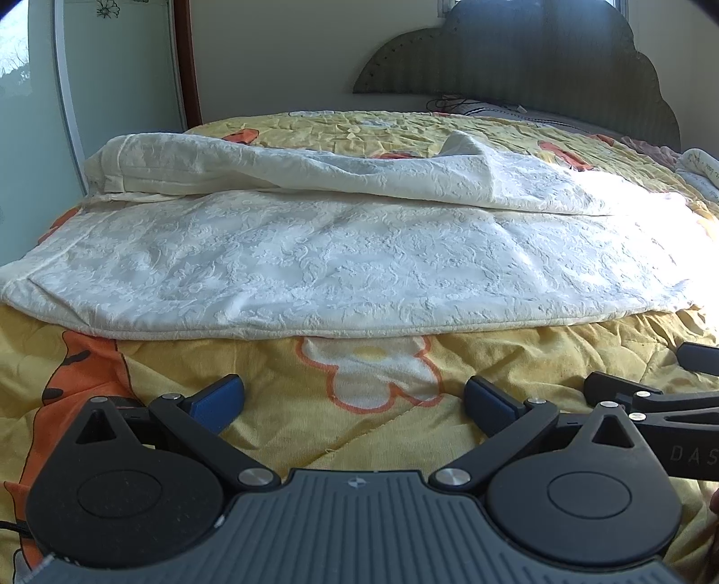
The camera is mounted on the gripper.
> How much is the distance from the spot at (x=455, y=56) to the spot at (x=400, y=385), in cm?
About 157.9 cm.
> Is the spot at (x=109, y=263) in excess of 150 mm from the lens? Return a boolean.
True
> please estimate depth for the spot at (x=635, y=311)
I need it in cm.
Maybe 15.8 cm.
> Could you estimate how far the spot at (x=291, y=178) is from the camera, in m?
Depth: 0.248 m.
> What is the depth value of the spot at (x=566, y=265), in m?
It's about 0.200 m away.
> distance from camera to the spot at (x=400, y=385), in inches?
5.2 in or so.
